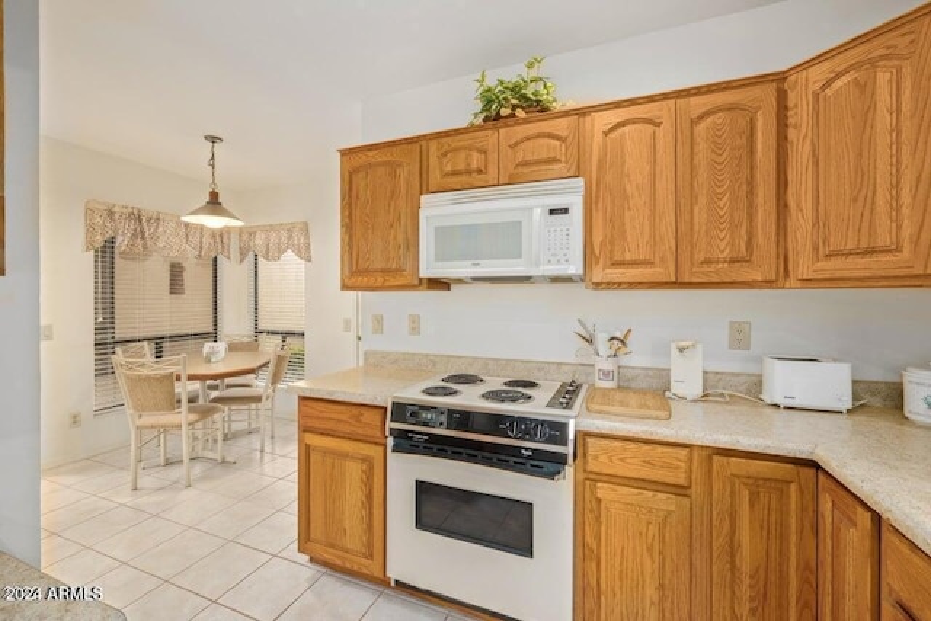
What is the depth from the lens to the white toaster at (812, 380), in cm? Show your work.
Opposite edges: (761, 379), (853, 387)
True size parallel to the image plane ≈ 35.1 cm
Size in pixels = √((853 - 761)² + (387 - 379)²) = 92 px
Focal length ≈ 420 px
Depth = focal length · true size / size in pixels = 420 · 35.1 / 92 = 160.2 cm
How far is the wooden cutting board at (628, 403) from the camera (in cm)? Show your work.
Opposite edges: (585, 400), (671, 406)
True size parallel to the image plane ≈ 34.7 cm
Size in pixels = √((671 - 585)² + (406 - 400)²) = 86 px
Depth = focal length · true size / size in pixels = 420 · 34.7 / 86 = 169.5 cm
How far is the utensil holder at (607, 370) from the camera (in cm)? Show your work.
Opposite edges: (607, 356), (607, 388)
True size parallel to the image plane ≈ 14.6 cm
Size in pixels = 388 - 356 = 32 px
Depth = focal length · true size / size in pixels = 420 · 14.6 / 32 = 191.6 cm
